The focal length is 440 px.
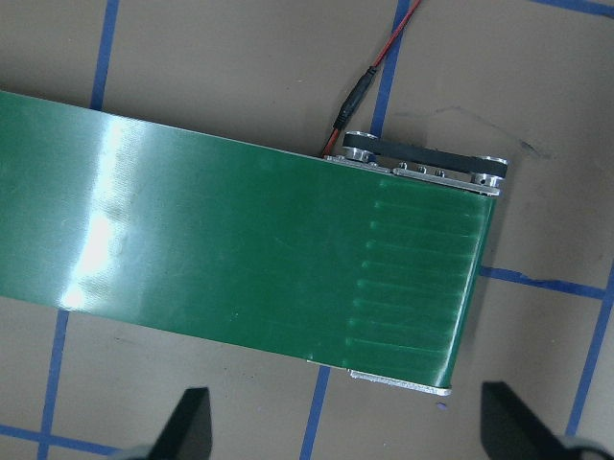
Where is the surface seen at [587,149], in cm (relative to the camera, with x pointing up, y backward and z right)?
(7.0, -38.4, 24.0)

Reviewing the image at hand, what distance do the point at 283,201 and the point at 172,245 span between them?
3.53 inches

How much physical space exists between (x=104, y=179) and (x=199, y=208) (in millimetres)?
73

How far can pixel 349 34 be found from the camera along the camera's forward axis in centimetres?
37.4

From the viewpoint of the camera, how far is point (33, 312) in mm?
402

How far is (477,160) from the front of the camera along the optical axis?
321mm

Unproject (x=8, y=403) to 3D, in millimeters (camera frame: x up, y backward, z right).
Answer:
(-163, -411, -282)

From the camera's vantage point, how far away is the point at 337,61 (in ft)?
1.235

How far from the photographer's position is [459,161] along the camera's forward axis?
32.3 centimetres

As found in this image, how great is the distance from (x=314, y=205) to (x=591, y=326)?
0.928ft

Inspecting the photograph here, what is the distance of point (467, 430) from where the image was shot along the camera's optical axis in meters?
0.411

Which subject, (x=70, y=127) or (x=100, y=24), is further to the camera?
(x=100, y=24)

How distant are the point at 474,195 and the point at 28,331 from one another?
40.3 cm

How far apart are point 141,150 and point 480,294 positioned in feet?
1.009

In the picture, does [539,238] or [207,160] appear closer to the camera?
[207,160]

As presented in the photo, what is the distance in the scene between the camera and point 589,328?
15.77 inches

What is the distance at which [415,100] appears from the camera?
380mm

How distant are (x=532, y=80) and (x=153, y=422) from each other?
45.7 cm

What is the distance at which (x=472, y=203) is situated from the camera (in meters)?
0.322

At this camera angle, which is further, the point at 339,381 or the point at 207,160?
the point at 339,381

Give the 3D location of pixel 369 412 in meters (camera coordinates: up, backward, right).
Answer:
(-0.169, -0.410, 0.054)
